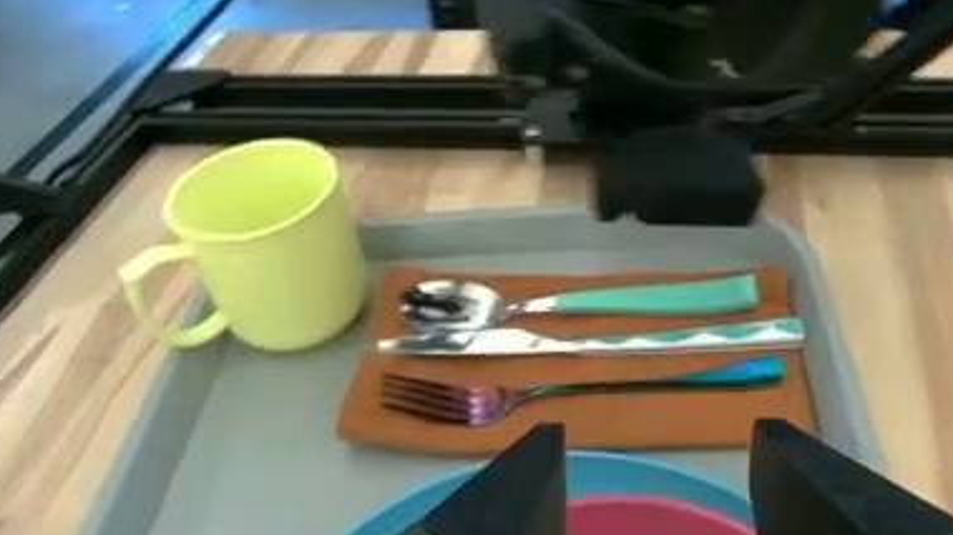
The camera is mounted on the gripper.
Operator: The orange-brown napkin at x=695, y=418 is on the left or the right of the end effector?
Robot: Right.
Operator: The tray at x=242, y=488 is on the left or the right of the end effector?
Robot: Left.
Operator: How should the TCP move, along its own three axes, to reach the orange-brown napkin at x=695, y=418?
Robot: Right: 4.0 cm, then down: 12.8 cm, then forward: 26.4 cm.
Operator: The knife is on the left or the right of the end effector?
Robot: Right.
